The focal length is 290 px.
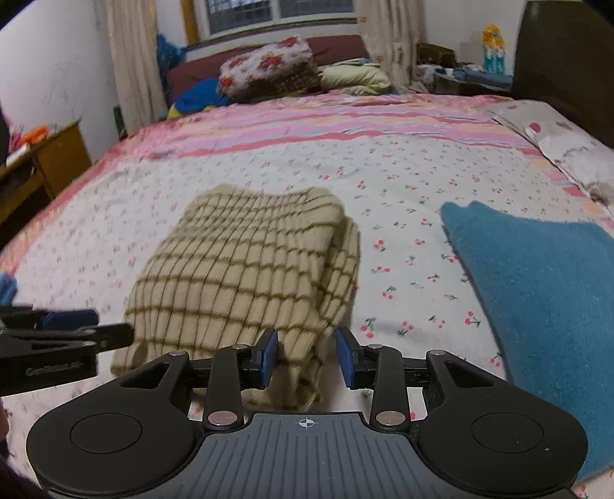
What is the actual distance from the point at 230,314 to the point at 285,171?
0.351 m

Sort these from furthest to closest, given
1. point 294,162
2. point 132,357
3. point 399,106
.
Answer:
point 399,106 → point 294,162 → point 132,357

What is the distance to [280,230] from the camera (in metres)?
0.266

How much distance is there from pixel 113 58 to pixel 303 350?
2690mm

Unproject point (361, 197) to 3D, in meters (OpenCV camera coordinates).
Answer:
(0.076, -0.097, 0.396)

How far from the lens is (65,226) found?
0.473 meters

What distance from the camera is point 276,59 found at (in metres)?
1.333

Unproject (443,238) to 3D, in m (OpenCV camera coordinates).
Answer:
(0.157, -0.030, 0.307)

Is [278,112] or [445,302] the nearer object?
[445,302]

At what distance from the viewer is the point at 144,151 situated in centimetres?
79.9

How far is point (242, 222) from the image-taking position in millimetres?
290

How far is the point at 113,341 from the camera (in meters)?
0.153

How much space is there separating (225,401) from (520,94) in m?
1.566

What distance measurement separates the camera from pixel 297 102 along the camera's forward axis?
38.33 inches

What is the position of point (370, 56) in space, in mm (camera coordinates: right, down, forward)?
(444, -1480, 1602)

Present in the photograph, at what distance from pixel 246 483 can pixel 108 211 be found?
23.67 inches

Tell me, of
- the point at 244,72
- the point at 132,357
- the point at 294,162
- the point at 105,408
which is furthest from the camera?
the point at 244,72

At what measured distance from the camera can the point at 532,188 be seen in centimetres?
39.8

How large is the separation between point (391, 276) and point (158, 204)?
0.420 m

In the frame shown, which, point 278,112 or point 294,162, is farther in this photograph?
point 278,112

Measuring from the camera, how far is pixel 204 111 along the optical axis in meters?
1.586

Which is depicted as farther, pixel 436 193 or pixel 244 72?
pixel 244 72

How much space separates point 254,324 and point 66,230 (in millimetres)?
547
